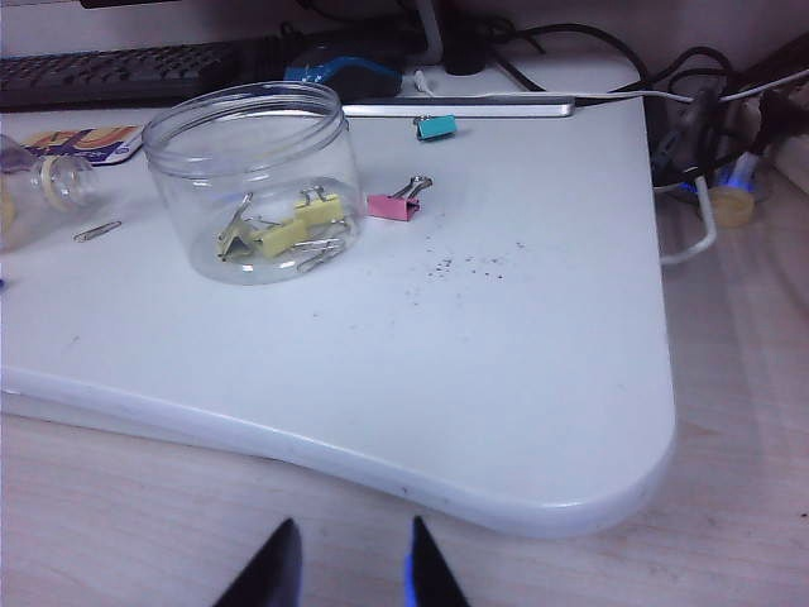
If the robot clears objects from left to right in the image, which does it pick first, the teal binder clip at (436, 125) or the clips? Answer: The clips
If the teal binder clip at (436, 125) slid steadily rightward across the picture while the clips stayed put, would their side-to-side gap shrink at first? Answer: No
